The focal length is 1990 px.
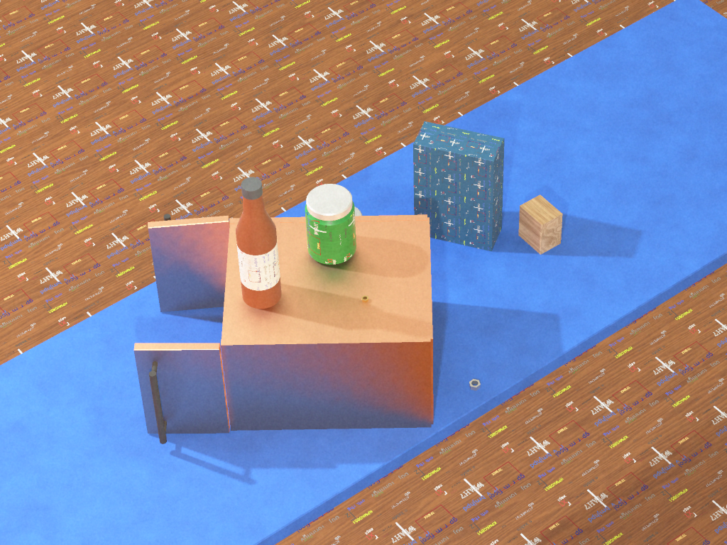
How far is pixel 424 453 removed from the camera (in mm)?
4068

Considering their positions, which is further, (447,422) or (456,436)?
(456,436)

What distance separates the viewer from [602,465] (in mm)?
4032

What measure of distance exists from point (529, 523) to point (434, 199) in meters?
0.897

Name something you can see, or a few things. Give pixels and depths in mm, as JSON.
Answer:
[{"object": "jar", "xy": [330, 224], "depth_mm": 3006}, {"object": "bottle", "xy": [257, 249], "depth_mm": 2922}]

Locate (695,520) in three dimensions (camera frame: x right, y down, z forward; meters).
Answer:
(0.656, 0.490, 3.928)

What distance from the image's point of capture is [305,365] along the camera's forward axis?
9.827ft

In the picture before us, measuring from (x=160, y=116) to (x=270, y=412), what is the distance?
6.165 feet

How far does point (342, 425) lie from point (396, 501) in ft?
3.019

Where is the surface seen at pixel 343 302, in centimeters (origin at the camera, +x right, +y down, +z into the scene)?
(-3.1, 4.6, 301.8)

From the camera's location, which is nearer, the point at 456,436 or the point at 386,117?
the point at 456,436

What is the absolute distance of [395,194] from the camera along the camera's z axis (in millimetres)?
3469

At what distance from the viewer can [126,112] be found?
4.836m

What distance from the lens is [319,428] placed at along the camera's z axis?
3.100m

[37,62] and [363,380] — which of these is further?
[37,62]

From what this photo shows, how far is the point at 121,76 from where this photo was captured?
4930 millimetres

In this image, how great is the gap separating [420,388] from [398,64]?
2.025 metres

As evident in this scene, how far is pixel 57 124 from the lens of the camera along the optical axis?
15.789ft
